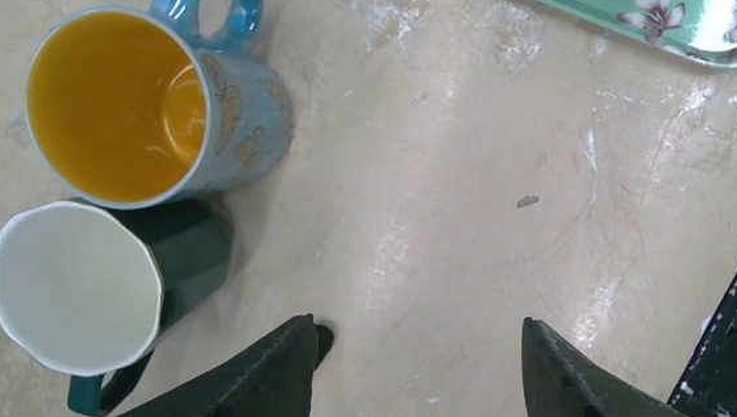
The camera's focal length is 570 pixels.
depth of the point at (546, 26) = 33.0 centimeters
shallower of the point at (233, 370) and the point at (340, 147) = the point at (233, 370)
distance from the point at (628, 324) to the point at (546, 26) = 19.3 centimeters
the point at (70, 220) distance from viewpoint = 27.8 centimeters
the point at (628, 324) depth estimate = 34.2 centimeters
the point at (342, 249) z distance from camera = 37.0 centimeters
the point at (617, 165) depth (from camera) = 33.2 centimeters
